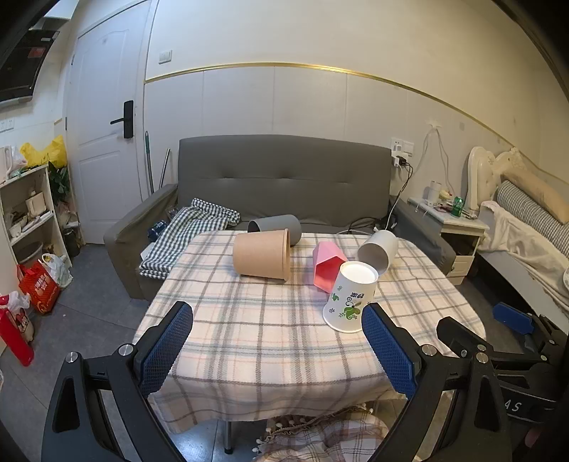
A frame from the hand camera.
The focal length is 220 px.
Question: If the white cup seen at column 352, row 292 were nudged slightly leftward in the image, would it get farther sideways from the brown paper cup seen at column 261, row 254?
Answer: no

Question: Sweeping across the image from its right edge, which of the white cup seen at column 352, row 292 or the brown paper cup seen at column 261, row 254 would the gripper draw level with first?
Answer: the white cup

